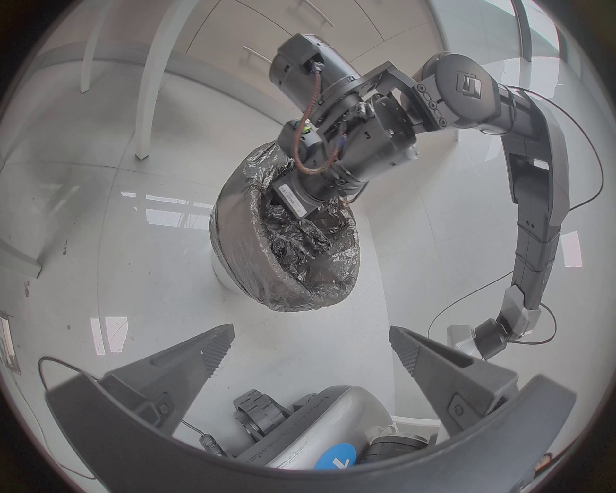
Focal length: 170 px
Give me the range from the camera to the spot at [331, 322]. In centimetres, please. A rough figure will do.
58 centimetres
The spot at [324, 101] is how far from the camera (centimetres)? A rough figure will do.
10 centimetres
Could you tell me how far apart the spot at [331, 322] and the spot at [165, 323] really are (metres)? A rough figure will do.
0.52 metres
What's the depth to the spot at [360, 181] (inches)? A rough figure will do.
6 inches
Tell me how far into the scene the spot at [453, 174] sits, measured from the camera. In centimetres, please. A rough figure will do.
75 centimetres
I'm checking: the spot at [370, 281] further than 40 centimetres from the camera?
Yes
